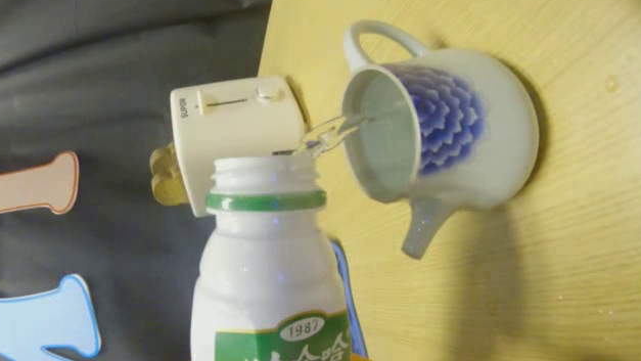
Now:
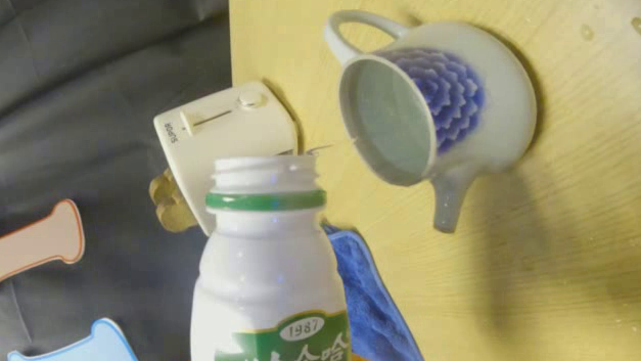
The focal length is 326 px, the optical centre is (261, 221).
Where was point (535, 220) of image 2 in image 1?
[510, 266]
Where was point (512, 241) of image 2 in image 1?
[483, 283]
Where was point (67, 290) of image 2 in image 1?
[47, 239]
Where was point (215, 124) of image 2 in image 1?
[227, 108]
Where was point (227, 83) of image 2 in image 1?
[252, 72]
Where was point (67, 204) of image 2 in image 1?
[70, 156]
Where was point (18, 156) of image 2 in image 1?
[34, 103]
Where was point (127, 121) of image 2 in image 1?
[146, 89]
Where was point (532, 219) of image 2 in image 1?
[508, 264]
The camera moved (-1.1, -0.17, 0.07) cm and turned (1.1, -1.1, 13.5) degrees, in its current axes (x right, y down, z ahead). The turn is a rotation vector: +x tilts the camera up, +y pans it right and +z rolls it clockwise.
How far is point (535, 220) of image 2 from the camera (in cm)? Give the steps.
In image 1: (510, 266)
Lens distortion: too large to triangulate
Depth ≈ 13.0 cm
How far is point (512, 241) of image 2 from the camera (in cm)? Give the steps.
In image 1: (483, 283)
Lens distortion: too large to triangulate
Depth ≈ 15.2 cm
